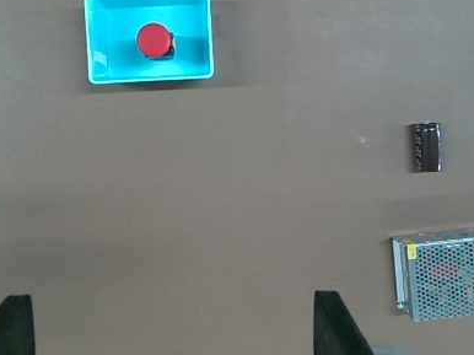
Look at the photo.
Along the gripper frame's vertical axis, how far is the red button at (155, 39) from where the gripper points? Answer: Up by 124 millimetres.
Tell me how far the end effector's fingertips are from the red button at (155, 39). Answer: About 404 millimetres.
